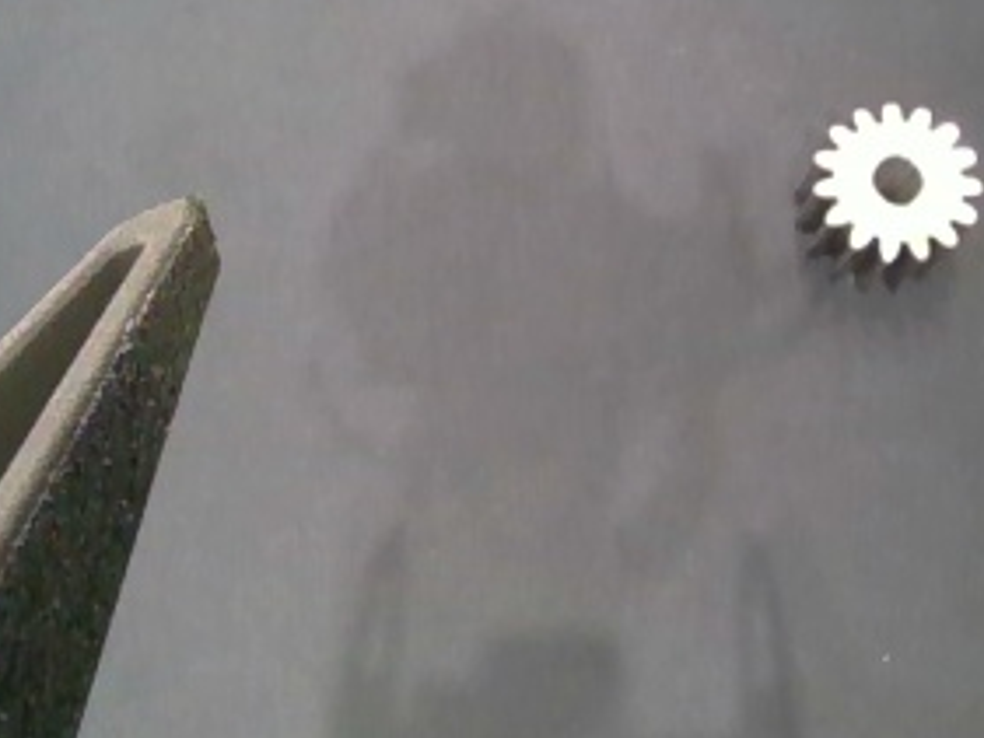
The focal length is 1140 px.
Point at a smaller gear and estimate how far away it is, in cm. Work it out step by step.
Position in the image: (887, 190)
Edge pixels: (822, 152), (957, 233)
Apparent span = sqrt((957 - 822)^2 + (233 - 152)^2) = 157 px
Actual span: about 4.6 cm
Distance = focal length * actual span / apparent span = 1140 * 4.6 / 157 = 33.4 cm
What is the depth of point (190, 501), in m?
0.343
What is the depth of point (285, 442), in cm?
34.8
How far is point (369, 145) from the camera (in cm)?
37.4
